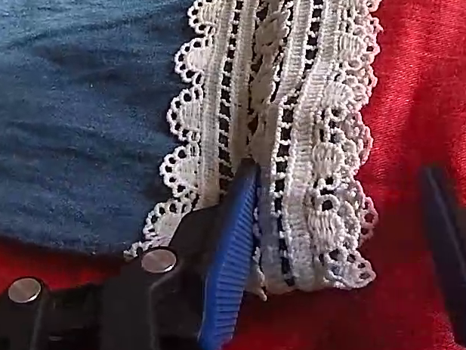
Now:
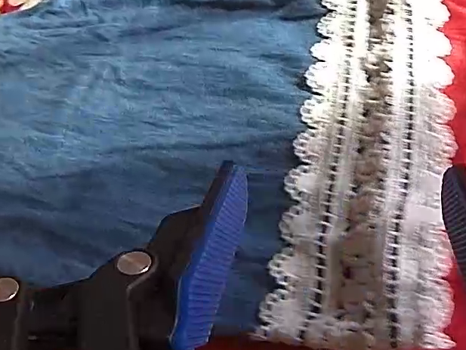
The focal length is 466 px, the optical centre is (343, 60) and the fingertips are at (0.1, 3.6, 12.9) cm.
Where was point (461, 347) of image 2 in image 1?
[388, 279]
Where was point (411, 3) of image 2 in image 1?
out of view
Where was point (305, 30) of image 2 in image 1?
out of view
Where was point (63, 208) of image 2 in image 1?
out of view
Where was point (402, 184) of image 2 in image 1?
[306, 53]
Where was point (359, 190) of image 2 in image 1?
[260, 69]
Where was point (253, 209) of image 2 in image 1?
[137, 93]
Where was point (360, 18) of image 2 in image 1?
out of view
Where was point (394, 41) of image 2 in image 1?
out of view
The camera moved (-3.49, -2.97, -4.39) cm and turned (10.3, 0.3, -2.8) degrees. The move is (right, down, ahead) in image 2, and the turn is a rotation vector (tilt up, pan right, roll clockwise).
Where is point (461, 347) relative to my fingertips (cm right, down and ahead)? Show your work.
Same point in image 1: (388, 279)
Lens distortion: too large to triangulate
Depth by eye ≈ 14.3 cm
Right of the camera ≈ 4.3 cm
Down from the camera ≈ 10.5 cm
Offset = (right, down, depth) − fingertips = (4.3, 10.5, 14.3) − (0.1, 3.6, 12.9) = (4.2, 6.9, 1.4) cm
Between the fingers? no
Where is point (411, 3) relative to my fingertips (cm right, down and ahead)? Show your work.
Same point in image 1: out of view, so can't triangulate
Depth by eye ≈ 23.9 cm
Right of the camera = (x − centre x) × depth ÷ focal length = (411 − 343) × 23.9 ÷ 466 = 3.5 cm
Down from the camera = (y − centre y) × depth ÷ focal length = (3 − 60) × 23.9 ÷ 466 = -2.9 cm
Offset = (right, down, depth) − fingertips = (3.5, -2.9, 23.9) − (0.1, 3.6, 12.9) = (3.4, -6.5, 11.0) cm
Between the fingers? no
